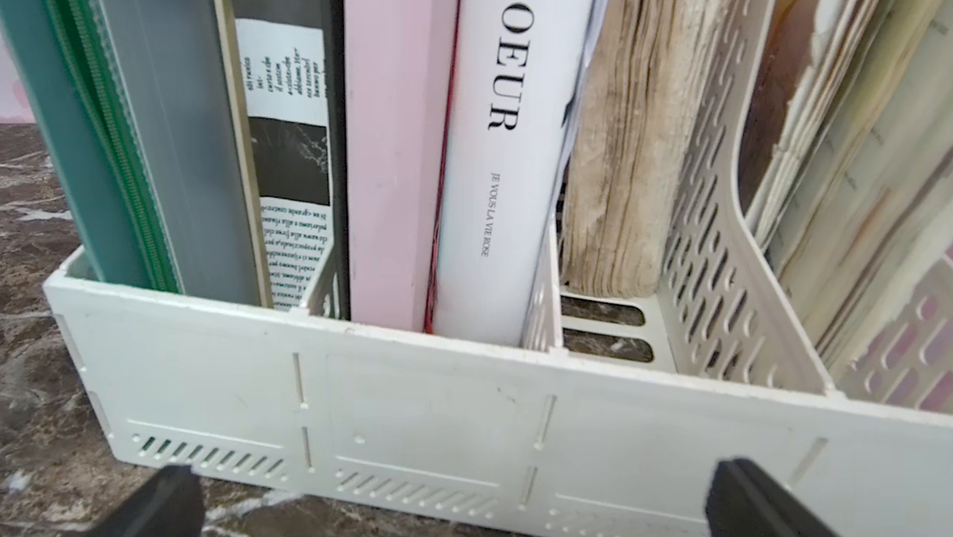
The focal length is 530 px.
[INFO] lateral correction for the white file rack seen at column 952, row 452: right
[INFO] sensor-to-white file rack distance: 0.153 m
